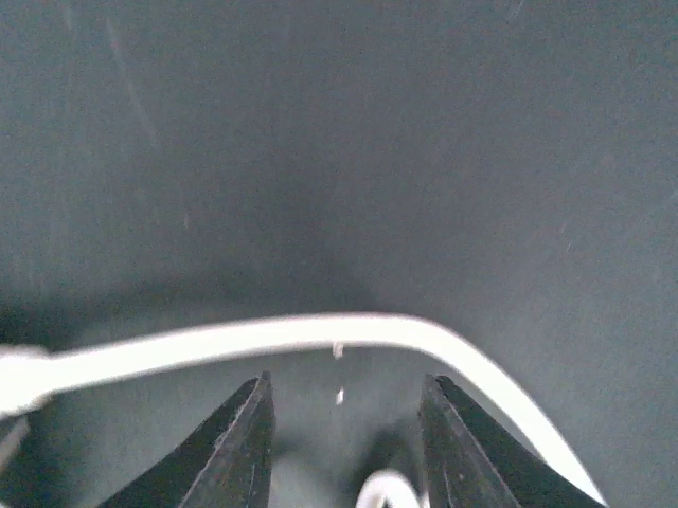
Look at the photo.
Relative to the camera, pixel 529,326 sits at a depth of 5.0 in.
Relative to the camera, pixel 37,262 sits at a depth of 5.0 in.
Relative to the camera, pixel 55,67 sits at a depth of 5.0 in.
